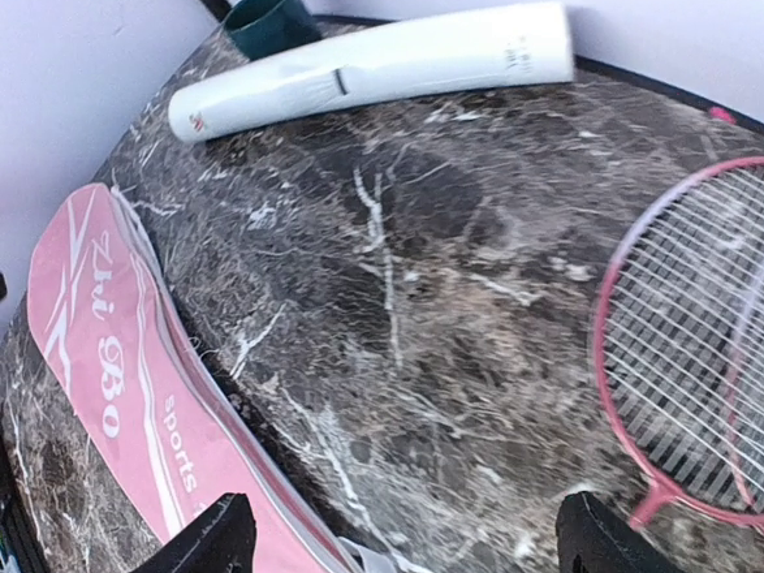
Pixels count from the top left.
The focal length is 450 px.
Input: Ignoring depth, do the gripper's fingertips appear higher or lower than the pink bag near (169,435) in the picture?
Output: The gripper's fingertips are lower in the picture.
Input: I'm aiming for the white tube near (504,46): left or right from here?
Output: That's right.
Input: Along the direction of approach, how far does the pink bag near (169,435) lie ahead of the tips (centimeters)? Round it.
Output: 15 centimeters more.
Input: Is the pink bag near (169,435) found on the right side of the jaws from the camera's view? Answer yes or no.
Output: No
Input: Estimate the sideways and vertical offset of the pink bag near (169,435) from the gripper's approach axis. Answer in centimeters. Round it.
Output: Move 18 centimeters left and 13 centimeters down.
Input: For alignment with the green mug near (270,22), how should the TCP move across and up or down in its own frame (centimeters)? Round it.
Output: Go 13 centimeters left and 17 centimeters up.
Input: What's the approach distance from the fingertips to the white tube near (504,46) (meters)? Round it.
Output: Roughly 0.27 meters ahead of the tips.
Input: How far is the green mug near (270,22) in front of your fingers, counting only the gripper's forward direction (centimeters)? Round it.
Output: Estimated 38 centimeters.
